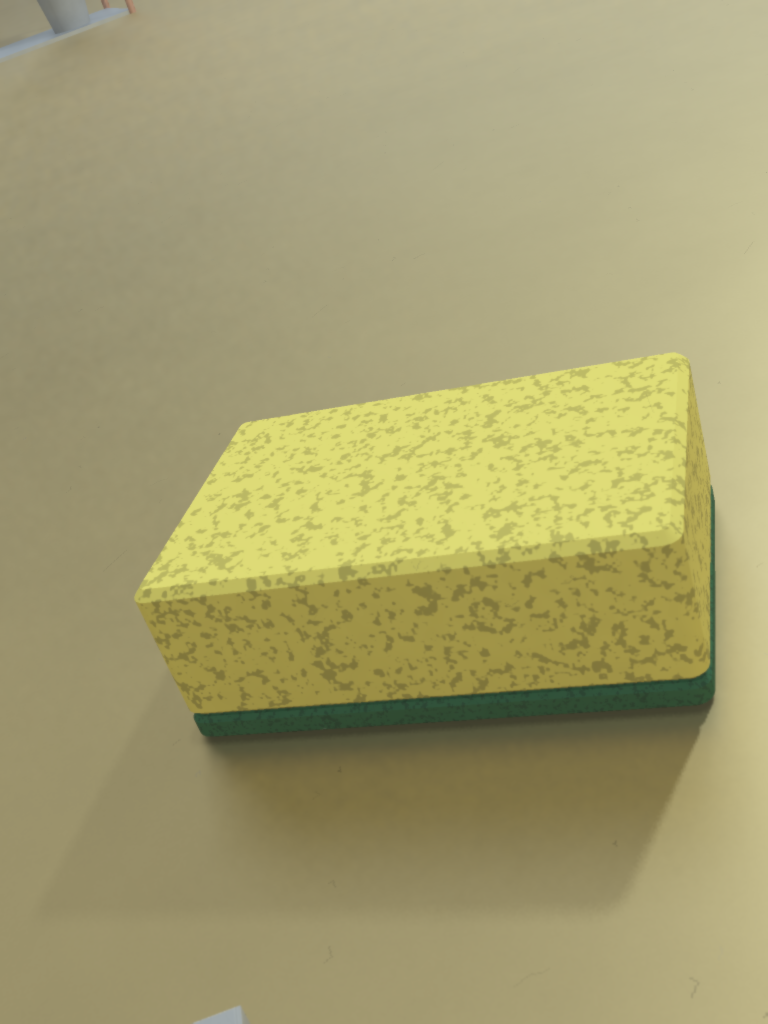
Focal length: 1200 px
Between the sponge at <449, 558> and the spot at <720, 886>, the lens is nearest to the spot at <720, 886>.
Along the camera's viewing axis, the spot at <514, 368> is 37.8 centimeters out.
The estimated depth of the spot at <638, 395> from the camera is 25.4 centimeters.
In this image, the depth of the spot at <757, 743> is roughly 21.7 centimeters.
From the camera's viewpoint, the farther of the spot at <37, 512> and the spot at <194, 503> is the spot at <37, 512>.
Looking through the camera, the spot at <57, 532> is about 37.5 centimeters away.
